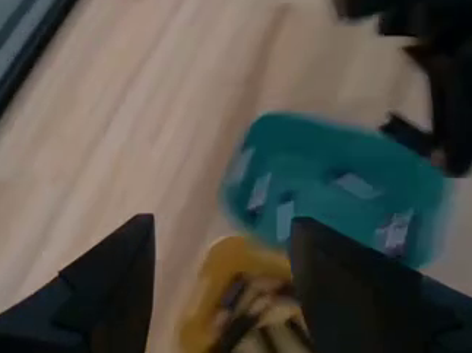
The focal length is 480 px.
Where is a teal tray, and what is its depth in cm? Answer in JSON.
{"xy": [317, 169], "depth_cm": 41.6}
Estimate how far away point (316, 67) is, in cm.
47.0
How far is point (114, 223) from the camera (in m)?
0.439
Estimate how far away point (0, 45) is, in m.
1.780
